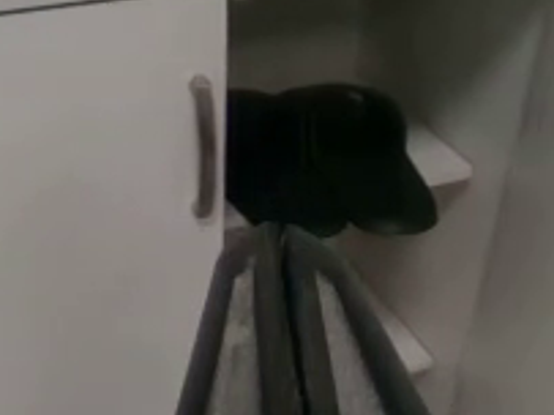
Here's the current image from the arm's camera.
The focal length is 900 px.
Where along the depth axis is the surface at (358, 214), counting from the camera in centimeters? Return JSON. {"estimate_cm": 63.1}
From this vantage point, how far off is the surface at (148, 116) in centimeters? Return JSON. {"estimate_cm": 48.5}
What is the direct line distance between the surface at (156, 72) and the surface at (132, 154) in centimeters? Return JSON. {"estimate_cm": 4.8}
